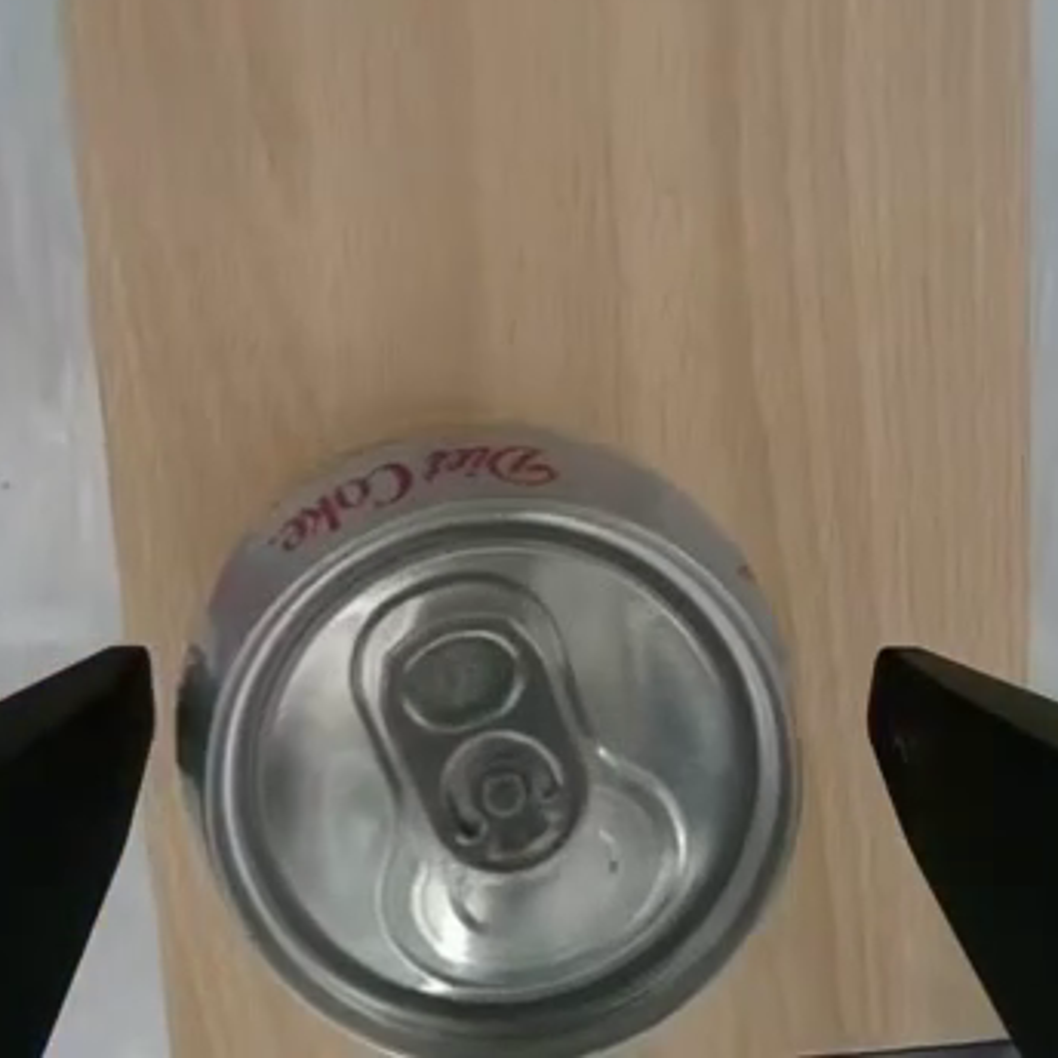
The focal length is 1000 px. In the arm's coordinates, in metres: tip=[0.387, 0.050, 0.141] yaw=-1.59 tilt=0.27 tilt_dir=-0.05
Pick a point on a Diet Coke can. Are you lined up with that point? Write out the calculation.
Diet Coke can: at (490, 733)
Going straight down, the gripper lands at: (504, 689)
Error right in the picture ≈ -0.003 m
Error up in the picture ≈ 0.000 m
Picture right, in the arm's axes = (cos(yaw), sin(yaw)) = (cos(-1.59), sin(-1.59)) = (-0.019, -1.000)
Picture up, in the arm's axes = (-sin(yaw), cos(yaw)) = (1.000, -0.019)
Move = error right × picture right + error up × picture up = -0.003 × (-0.019, -1.000) + 0.000 × (1.000, -0.019) = (0.000, 0.003) m
New position = tip + move = (0.387, 0.050) + (0.000, 0.003) = (0.387, 0.053) m
Length of the move = √(0.000² + 0.003²) = 0.003 m
Lined up (within 0.02 m)? 0.003 < 0.02, so yes
